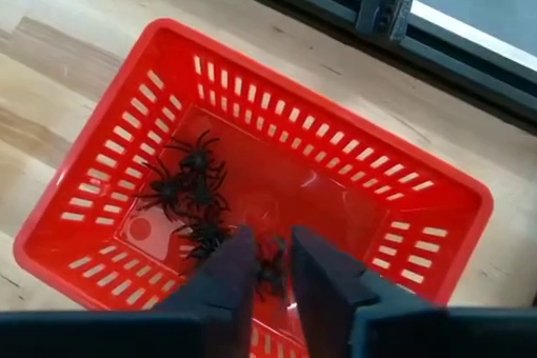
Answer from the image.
Operator: what's the side-to-side gap from the fingers to the red basket at (163, 76)
Robot: Left 1.9 in.
Operator: Does the robot need to move its hand up or down, as its camera sees things, to point at the black spider at (271, 274)?
Robot: Down.
Operator: Vertical offset of the red basket at (163, 76) w.r.t. gripper axis, end-effector frame.
Robot: Up 1.8 in.
Operator: The black spider at (271, 274) is how far from the camera?
Robot: 7.1 in.
Operator: What advance is still needed to bring the fingertips level with the red basket at (163, 76)?
Robot: 2.7 in.
